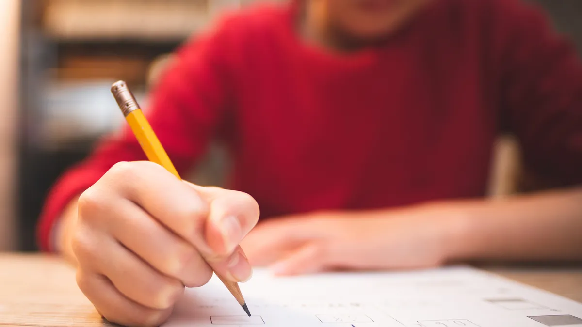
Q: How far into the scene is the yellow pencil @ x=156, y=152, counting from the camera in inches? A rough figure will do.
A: 14 in.
